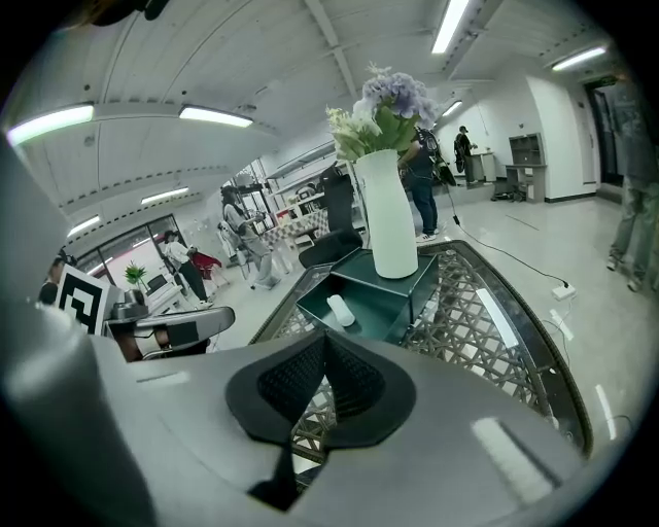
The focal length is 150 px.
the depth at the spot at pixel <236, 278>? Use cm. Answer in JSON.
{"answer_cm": 353}

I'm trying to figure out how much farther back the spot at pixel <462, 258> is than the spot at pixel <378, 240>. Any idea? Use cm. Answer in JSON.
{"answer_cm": 8}

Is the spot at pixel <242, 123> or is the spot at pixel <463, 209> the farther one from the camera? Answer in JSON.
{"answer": "spot at pixel <463, 209>"}

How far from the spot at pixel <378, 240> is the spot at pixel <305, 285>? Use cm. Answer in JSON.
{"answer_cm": 36}

